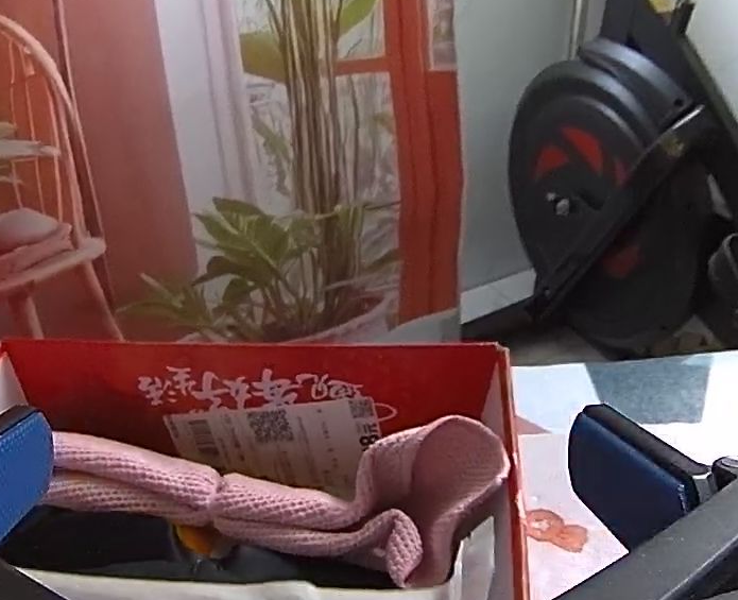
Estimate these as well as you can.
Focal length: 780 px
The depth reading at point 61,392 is 18.6 inches.
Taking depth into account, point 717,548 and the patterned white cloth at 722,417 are 20.9 inches apart.
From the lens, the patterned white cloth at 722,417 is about 21.6 inches away.
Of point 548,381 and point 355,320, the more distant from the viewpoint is point 355,320.
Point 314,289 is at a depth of 42.9 inches.
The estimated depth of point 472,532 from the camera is 14.2 inches.
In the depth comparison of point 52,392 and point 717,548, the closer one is point 717,548.
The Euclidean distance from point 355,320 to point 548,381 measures 21.9 inches.
